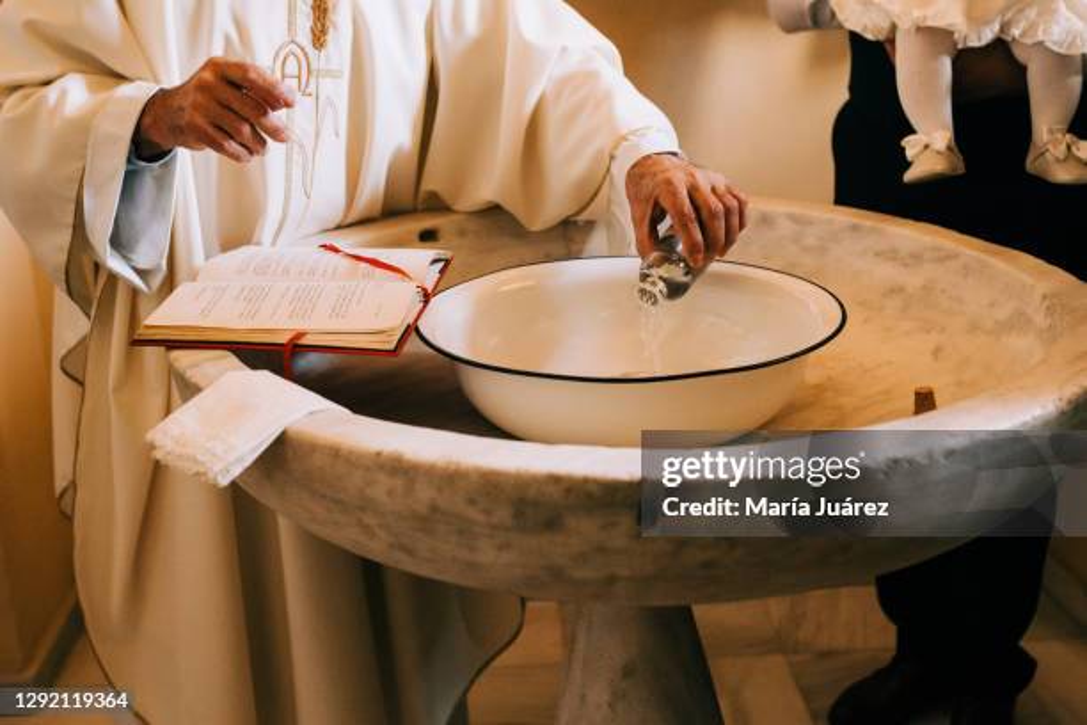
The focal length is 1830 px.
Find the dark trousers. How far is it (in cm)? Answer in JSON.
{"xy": [1004, 212], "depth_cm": 217.9}
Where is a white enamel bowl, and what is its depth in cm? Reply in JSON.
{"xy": [608, 358], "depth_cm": 188.9}
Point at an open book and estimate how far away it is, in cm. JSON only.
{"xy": [301, 299], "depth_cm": 176.4}
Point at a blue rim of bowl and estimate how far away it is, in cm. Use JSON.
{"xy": [640, 379], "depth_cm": 158.1}
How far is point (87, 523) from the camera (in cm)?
204.4
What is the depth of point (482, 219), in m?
2.154
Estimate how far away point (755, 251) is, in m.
2.059
